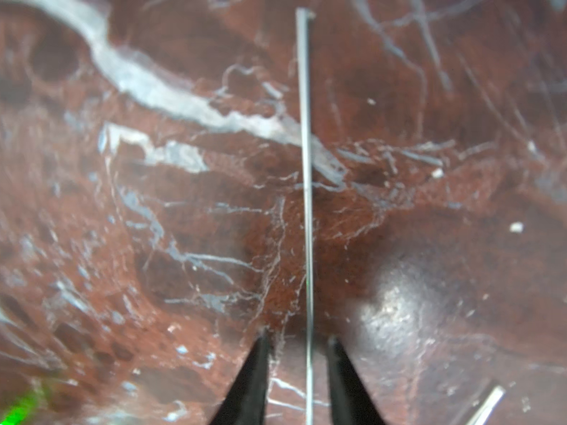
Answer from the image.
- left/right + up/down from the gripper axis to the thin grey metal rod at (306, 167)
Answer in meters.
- 0.004 meters to the right, 0.066 meters up.
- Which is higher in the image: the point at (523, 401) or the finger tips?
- The finger tips.
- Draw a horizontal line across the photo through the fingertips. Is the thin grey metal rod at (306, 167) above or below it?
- Above.
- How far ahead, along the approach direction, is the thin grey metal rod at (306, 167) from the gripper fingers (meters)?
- 0.013 meters.
